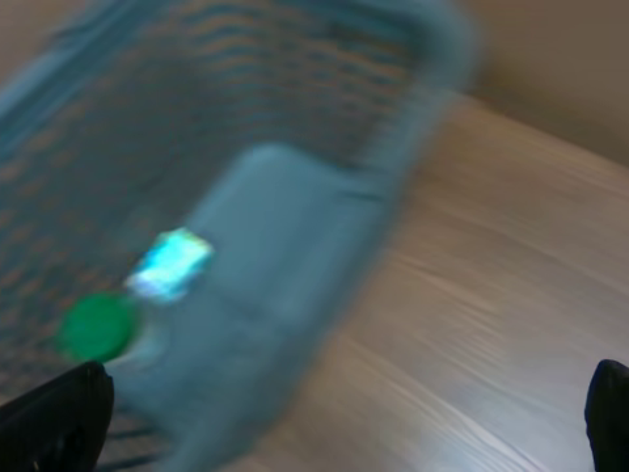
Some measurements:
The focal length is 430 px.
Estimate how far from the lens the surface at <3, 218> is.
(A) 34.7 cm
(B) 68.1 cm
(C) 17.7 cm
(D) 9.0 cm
(A) 34.7 cm
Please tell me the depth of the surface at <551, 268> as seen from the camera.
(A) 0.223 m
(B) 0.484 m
(B) 0.484 m
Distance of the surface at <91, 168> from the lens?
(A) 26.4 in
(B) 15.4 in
(B) 15.4 in
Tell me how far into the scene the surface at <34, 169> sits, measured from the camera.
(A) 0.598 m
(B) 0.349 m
(B) 0.349 m
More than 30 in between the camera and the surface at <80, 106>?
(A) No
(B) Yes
(A) No
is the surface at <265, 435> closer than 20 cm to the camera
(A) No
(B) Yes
(A) No
